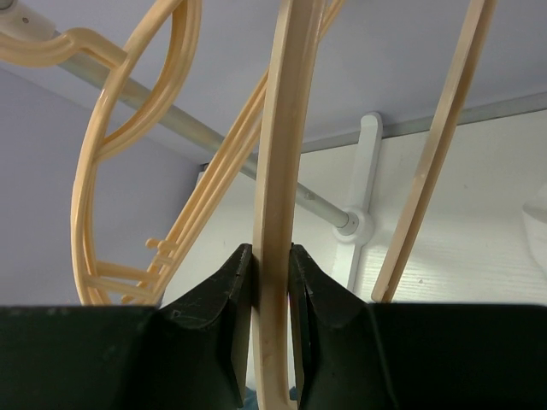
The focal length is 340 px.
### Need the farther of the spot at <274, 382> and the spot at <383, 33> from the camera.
Of the two, the spot at <274, 382> and the spot at <383, 33>, the farther is the spot at <383, 33>.

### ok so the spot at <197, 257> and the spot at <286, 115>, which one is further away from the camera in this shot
Between the spot at <197, 257> and the spot at <286, 115>, the more distant from the lens is the spot at <197, 257>.

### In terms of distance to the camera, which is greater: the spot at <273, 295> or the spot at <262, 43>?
Checking the spot at <273, 295> against the spot at <262, 43>, the farther from the camera turns out to be the spot at <262, 43>.

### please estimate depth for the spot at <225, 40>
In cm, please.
The spot at <225, 40> has a depth from the camera of 45.1 centimeters.

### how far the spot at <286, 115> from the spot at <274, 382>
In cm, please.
The segment joining the spot at <286, 115> and the spot at <274, 382> has a length of 10.4 centimeters.

